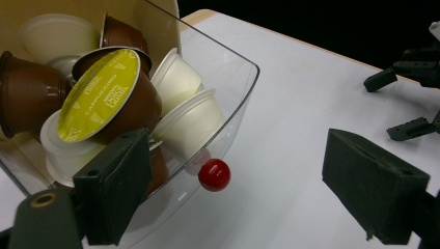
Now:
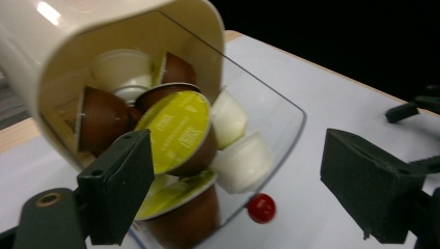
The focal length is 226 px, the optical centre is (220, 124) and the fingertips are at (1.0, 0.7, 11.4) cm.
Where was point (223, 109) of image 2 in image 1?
[170, 71]
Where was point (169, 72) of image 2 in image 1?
[111, 37]
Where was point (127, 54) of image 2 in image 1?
[61, 20]
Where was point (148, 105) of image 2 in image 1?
[82, 72]
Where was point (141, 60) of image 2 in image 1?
[81, 28]
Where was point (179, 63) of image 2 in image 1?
[123, 29]
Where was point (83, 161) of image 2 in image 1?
[22, 146]
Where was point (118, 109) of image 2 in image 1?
[52, 83]
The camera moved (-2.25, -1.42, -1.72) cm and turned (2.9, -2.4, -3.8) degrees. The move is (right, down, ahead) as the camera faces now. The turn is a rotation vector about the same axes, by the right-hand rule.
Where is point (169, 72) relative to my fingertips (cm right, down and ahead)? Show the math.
Same point in image 1: (111, 37)
Lens distortion: small
With the camera's turn undone = (111, 37) rotated by (-2.9, 2.4, 3.8) degrees = (130, 45)
Shift in x = 130 - 169 = -39 px
Pixels from centre = 130 - 220 = -90 px
Depth = (focal length * move right - pixels from centre * move ahead) / shift = (226 * (-2.25) - (-90) * (-1.72)) / (-39) = (-508.5 - 154.8) / (-39) = -663.3 / (-39) = 17.0 cm
Right of the camera = (x - centre x) * depth / focal length = (169 - 220) * 17.0 / 226 = -3.8 cm
Down from the camera = (y - centre y) * depth / focal length = (72 - 124) * 17.0 / 226 = -3.9 cm
Offset = (right, down, depth) - fingertips = (-3.8, -3.9, 17.0) - (1.0, 0.7, 11.4) = (-4.8, -4.6, 5.6) cm
Is that point where the fingertips would close? no
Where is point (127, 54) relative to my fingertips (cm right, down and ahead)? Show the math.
Same point in image 1: (61, 20)
Lens distortion: small
With the camera's turn undone = (61, 20) rotated by (-2.9, 2.4, 3.8) degrees = (84, 27)
Shift in x = 84 - 127 = -43 px
Pixels from centre = 84 - 220 = -136 px
Depth = (focal length * move right - pixels from centre * move ahead) / shift = (226 * (-2.25) - (-136) * (-1.72)) / (-43) = (-508.5 - 233.92) / (-43) = -742.42 / (-43) = 17.3 cm
Right of the camera = (x - centre x) * depth / focal length = (127 - 220) * 17.3 / 226 = -7.1 cm
Down from the camera = (y - centre y) * depth / focal length = (54 - 124) * 17.3 / 226 = -5.4 cm
Offset = (right, down, depth) - fingertips = (-7.1, -5.4, 17.3) - (1.0, 0.7, 11.4) = (-8.1, -6.1, 5.9) cm
Is that point where the fingertips would close? no
